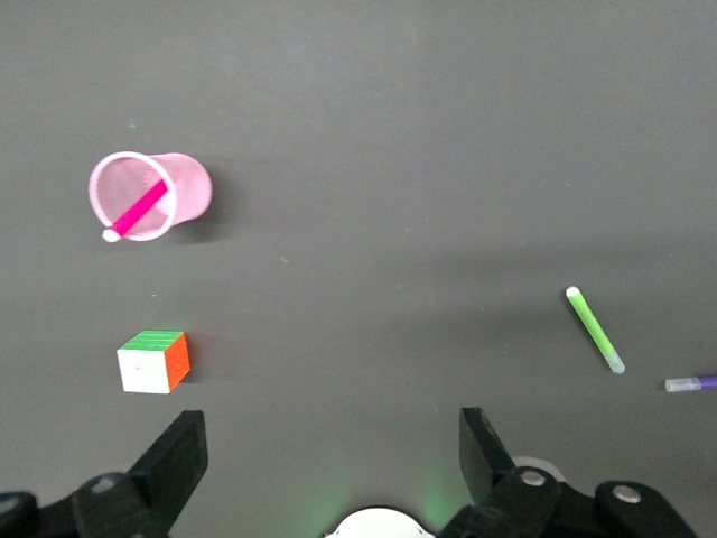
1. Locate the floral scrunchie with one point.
No floral scrunchie visible
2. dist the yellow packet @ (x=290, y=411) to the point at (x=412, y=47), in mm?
Not visible
